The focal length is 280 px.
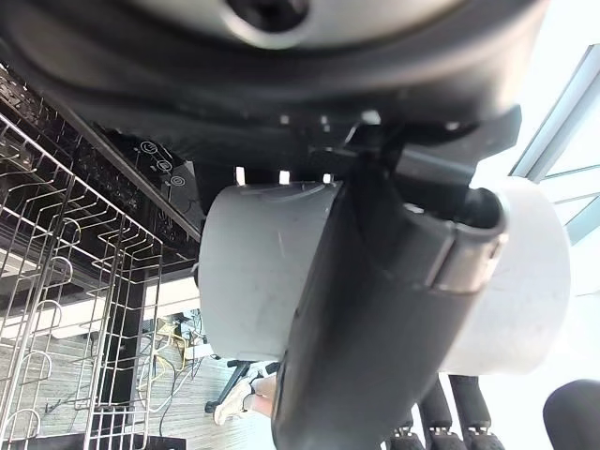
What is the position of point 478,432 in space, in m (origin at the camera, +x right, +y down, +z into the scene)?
(0.068, 0.081, 0.117)

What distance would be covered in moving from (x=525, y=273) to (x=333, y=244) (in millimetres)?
66

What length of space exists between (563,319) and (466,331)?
0.029 m

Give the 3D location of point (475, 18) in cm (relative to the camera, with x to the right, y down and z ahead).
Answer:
(2.2, -3.0, 3.9)

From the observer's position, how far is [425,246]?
0.049 metres

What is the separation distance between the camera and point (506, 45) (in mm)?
43

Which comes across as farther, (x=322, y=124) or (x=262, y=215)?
(x=262, y=215)

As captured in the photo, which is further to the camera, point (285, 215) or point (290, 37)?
point (285, 215)

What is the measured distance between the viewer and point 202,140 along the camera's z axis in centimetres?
6.1

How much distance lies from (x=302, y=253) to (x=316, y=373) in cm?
3.6

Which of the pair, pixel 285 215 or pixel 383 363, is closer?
pixel 383 363

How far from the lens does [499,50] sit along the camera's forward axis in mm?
44

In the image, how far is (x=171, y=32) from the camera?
0.043 m

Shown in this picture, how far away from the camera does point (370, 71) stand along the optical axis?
0.047 m

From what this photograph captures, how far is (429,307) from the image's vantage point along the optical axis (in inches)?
2.18

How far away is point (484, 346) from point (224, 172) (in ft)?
0.347

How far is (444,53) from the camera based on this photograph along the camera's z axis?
4.4cm

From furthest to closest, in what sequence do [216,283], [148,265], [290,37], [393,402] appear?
[148,265] > [216,283] > [393,402] > [290,37]

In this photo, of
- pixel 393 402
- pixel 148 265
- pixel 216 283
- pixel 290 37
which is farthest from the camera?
pixel 148 265

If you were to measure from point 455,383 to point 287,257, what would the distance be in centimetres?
9.8

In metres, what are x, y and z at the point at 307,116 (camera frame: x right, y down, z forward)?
(-0.001, -0.023, 0.055)

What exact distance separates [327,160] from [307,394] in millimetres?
59

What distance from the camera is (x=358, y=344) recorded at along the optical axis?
0.201ft
